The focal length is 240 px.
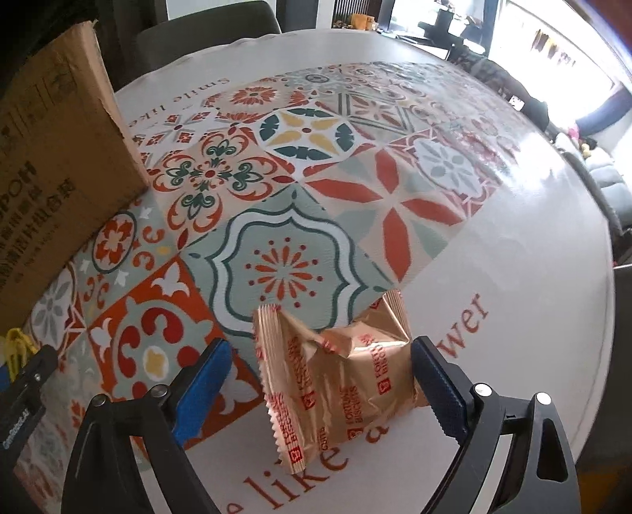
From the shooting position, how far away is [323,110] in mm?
202

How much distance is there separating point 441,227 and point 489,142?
0.21m

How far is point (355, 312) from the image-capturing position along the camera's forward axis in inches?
5.06

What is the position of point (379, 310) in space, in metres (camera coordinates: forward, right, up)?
(0.113, 0.028, -0.018)

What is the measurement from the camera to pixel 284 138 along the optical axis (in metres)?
0.18

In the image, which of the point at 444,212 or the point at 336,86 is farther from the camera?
the point at 336,86

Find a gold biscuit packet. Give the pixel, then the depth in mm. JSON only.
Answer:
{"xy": [336, 380], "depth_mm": 84}

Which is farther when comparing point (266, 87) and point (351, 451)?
point (266, 87)

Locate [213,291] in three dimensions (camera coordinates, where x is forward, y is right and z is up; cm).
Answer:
(12.6, -5.9, -1.1)

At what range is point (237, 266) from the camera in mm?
133

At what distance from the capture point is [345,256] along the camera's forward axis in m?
0.14

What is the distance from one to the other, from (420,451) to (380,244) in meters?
0.13

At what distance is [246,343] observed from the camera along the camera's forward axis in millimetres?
117

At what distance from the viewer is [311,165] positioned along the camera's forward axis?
168 mm

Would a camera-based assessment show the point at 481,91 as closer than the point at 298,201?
No

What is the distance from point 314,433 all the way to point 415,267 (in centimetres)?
11.0

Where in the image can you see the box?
[51,178]

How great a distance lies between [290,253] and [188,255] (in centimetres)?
6.2

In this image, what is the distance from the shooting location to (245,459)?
0.303 ft
